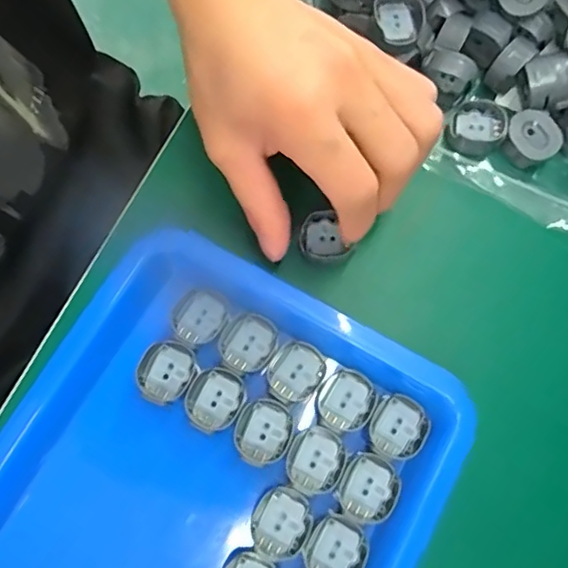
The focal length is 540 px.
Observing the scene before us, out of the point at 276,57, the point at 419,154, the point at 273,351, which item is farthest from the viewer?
the point at 273,351

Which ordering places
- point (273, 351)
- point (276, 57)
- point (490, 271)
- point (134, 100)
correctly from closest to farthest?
point (276, 57) → point (273, 351) → point (490, 271) → point (134, 100)

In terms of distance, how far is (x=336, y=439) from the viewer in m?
0.245

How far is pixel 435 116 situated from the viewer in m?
0.229

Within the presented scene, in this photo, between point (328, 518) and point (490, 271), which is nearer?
point (328, 518)

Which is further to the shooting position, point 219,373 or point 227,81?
point 219,373

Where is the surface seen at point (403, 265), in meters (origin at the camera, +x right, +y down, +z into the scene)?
(0.070, -0.011, 0.321)

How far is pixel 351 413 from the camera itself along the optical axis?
24.9 cm

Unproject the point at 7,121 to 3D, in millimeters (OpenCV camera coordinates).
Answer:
(-146, -86, 287)

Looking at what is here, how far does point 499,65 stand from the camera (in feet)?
0.959

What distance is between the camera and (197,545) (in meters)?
0.239

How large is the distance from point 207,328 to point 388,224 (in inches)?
4.92

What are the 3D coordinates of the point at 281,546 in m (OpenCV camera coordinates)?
(-0.001, 0.113, 0.233)

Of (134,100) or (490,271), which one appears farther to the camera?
(134,100)

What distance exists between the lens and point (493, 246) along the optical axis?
0.299 meters

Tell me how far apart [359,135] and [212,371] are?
123 millimetres

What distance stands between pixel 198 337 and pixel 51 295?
0.599 ft

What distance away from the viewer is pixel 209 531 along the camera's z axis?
9.44 inches

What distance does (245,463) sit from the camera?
243mm

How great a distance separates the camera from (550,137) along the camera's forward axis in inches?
11.12

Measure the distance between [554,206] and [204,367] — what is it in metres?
0.198

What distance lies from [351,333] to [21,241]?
0.225 m

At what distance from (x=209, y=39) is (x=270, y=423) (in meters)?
0.166
